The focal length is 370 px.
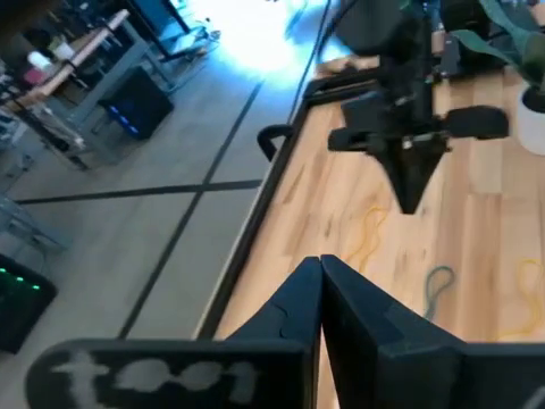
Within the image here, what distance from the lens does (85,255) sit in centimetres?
271.5

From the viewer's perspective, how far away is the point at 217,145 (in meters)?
2.794

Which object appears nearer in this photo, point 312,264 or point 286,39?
point 312,264

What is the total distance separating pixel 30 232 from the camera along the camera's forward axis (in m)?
2.902

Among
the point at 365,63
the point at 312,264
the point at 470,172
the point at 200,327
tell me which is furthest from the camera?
the point at 365,63

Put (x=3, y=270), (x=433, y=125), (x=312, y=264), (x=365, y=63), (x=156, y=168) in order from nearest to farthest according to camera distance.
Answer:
(x=312, y=264)
(x=433, y=125)
(x=365, y=63)
(x=3, y=270)
(x=156, y=168)

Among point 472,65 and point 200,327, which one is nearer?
point 200,327

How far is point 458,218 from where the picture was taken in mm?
515

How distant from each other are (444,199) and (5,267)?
2.736 m

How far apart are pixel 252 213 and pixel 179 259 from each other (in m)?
1.527

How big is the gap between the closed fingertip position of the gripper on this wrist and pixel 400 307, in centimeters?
3.8

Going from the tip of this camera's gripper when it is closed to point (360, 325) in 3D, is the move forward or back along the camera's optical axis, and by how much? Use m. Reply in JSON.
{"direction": "back", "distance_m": 0.042}

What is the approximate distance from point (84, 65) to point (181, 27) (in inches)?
72.61

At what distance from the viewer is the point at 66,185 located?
377.1 cm

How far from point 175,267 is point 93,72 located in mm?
2349

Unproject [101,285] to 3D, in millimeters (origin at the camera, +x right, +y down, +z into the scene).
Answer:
(-1082, 516, 2369)

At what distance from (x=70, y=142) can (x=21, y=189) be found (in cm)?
141.0

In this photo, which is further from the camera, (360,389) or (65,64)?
(65,64)

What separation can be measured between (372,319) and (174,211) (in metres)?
2.522

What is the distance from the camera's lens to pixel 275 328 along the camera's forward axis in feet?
0.209

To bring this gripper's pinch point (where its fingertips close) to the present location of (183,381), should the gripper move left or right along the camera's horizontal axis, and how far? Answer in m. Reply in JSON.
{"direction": "left", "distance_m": 0.024}

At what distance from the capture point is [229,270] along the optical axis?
65.6 cm

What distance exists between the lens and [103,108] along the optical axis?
3322mm

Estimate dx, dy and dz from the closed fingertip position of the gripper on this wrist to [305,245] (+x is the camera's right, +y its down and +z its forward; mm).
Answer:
(42, 50, 514)

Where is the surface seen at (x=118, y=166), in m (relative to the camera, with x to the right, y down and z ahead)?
(-1.413, -0.349, 3.448)

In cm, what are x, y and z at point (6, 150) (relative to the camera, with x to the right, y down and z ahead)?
(-321.9, -65.2, 456.5)

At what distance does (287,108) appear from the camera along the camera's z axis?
2650 mm
